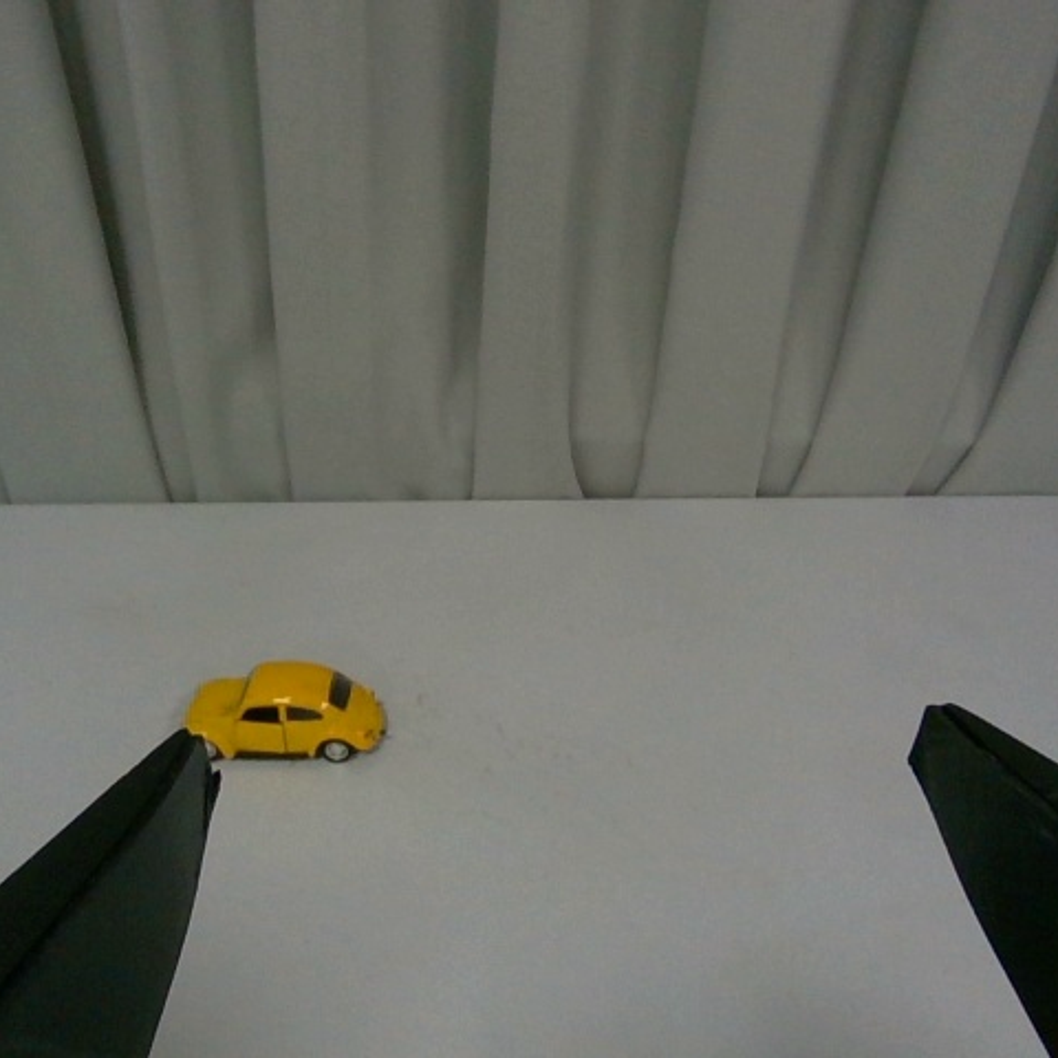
Input: Give an estimate of the overall length of the toy seen at x=294, y=706. In mm, please. Return JSON.
Output: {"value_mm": 94}
Input: 20 millimetres: is the toy seen at x=294, y=706 wider than that? Return JSON.
Output: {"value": true}
